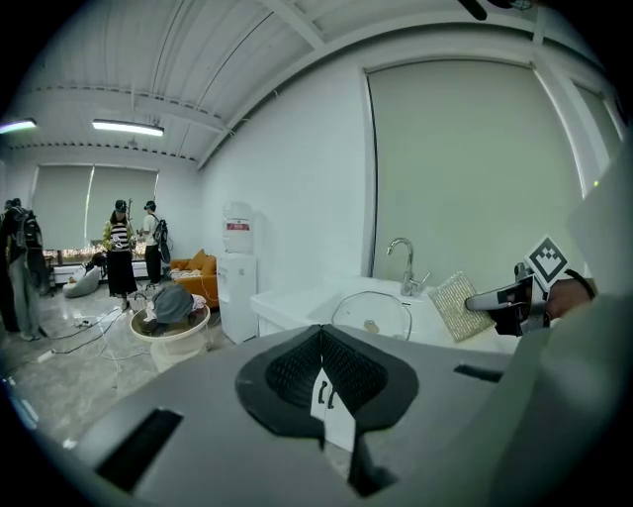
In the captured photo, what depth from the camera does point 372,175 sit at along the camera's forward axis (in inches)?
33.26

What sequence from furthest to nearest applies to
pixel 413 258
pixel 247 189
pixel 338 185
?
pixel 247 189, pixel 338 185, pixel 413 258

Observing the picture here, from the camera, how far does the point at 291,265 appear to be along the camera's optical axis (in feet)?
3.64

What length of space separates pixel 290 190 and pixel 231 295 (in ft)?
3.30

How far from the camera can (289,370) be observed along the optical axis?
68mm

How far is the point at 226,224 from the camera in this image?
3.891ft

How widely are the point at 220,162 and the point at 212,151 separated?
23.39 inches

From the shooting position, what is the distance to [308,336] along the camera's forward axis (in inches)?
3.48

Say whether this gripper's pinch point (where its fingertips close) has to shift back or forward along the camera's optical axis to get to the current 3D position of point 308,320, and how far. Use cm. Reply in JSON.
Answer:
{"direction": "forward", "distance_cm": 27.4}

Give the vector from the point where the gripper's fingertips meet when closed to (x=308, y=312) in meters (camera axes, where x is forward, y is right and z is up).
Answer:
(0.372, -0.041, -0.149)

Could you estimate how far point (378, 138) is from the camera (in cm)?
84.5

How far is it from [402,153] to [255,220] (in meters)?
1.34

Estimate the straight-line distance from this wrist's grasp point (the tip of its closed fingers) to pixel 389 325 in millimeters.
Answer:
619

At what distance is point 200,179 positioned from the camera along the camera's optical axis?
2.93 meters

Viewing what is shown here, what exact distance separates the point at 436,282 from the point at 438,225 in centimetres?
31.2

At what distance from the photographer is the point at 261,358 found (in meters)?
0.06

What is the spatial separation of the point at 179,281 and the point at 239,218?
99.5cm

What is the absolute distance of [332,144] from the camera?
34.38 inches

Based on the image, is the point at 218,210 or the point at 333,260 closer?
the point at 333,260

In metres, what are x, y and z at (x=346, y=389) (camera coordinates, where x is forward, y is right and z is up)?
(0.074, 0.018, -0.087)

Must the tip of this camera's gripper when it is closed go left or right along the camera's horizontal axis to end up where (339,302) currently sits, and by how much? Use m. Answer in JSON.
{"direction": "right", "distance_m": 0.091}

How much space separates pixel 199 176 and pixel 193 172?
18.7cm

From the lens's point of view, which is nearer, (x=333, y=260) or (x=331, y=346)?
(x=331, y=346)

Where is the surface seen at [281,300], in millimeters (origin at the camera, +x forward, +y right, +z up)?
(561, -143, -189)

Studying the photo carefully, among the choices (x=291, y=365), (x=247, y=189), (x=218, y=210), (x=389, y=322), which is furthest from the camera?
(x=218, y=210)

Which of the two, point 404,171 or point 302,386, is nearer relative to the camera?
point 302,386

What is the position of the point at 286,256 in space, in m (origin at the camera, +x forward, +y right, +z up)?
(1.141, -0.244, -0.036)
